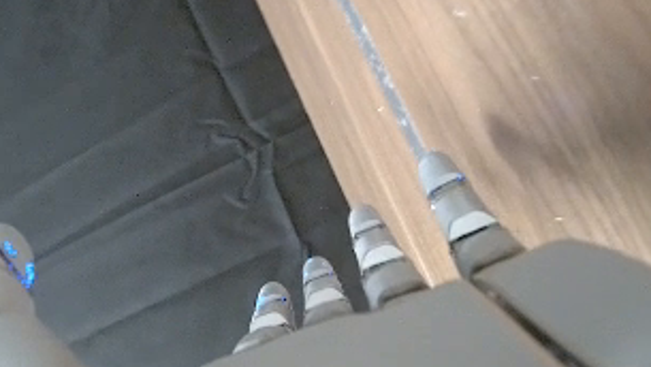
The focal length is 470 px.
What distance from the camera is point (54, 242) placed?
51.8cm

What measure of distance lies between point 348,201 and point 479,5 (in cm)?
35.9

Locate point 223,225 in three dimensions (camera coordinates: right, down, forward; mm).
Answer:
(-120, 45, 532)

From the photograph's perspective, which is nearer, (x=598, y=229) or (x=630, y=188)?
(x=630, y=188)

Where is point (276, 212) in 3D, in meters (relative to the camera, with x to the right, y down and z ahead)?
(-0.059, 0.031, 0.538)

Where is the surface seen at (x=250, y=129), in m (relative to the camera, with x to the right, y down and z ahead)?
(-0.092, -0.059, 0.560)

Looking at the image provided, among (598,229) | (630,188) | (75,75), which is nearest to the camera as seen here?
(630,188)

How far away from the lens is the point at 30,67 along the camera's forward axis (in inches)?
22.49

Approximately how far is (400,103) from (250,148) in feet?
0.939

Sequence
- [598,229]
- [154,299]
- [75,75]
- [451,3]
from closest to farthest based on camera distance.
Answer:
[598,229], [451,3], [154,299], [75,75]

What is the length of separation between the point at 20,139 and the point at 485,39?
0.566 metres

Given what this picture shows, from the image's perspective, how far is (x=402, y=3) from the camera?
0.247 metres

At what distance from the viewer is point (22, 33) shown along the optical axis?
58.2 cm

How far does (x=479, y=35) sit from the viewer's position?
199 millimetres

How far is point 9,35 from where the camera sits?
1.909 feet

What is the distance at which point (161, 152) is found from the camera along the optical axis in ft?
1.802

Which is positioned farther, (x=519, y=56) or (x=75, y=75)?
(x=75, y=75)

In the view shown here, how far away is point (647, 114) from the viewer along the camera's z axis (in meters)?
0.145

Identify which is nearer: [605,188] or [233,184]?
[605,188]

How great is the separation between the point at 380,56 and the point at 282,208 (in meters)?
0.271

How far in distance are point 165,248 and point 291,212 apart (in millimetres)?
150

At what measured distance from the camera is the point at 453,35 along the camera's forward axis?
0.710 ft

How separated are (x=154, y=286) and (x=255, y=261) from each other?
0.387ft
